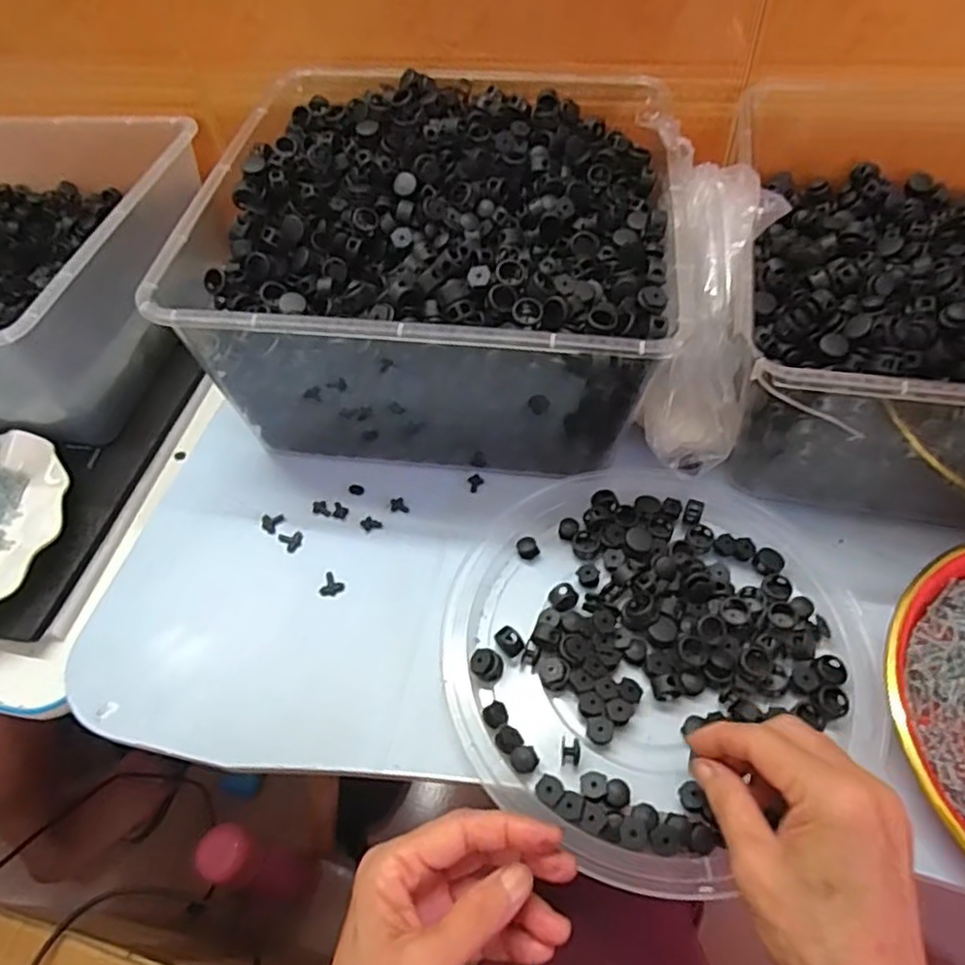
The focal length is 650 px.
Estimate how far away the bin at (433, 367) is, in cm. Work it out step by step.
Opposite edges: (184, 343), (664, 343)
Real size ≈ 34.8 cm
Apparent size = 664 - 184 = 480 px
Depth = focal length · real size / apparent size = 650 · 34.8 / 480 = 47.1 cm
